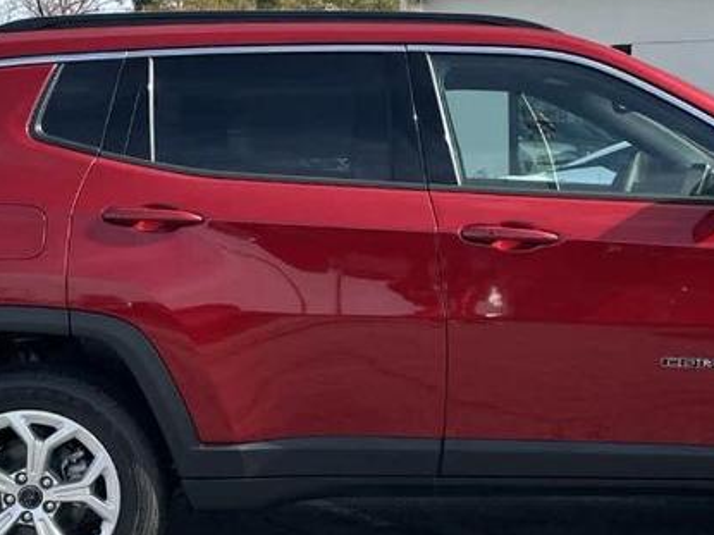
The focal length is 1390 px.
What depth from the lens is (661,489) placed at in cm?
448

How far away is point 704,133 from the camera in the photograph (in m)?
4.51

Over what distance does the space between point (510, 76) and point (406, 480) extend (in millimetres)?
1403

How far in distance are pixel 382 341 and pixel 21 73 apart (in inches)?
59.4

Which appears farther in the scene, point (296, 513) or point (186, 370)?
point (296, 513)

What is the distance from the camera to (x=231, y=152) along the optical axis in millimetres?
4631

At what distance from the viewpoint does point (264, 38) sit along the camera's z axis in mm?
4719

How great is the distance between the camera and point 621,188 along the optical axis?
4507 mm

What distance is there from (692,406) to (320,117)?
1.55 m

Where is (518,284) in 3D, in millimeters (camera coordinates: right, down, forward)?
(516, 55, 4410)

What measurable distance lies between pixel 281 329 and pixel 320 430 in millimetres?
364

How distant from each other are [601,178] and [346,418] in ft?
3.77

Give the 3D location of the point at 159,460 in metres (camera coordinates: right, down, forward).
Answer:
(-0.66, 0.65, 4.72)

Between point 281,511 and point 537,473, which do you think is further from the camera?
point 281,511

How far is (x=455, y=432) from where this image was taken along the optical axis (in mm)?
4511

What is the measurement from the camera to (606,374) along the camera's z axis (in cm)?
443

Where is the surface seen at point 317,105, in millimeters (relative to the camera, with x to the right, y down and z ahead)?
(-128, -535, 4666)

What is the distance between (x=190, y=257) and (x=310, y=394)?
58cm

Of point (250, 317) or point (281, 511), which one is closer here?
point (250, 317)

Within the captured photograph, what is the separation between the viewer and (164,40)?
4.74 metres

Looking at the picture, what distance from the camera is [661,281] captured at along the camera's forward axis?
438cm
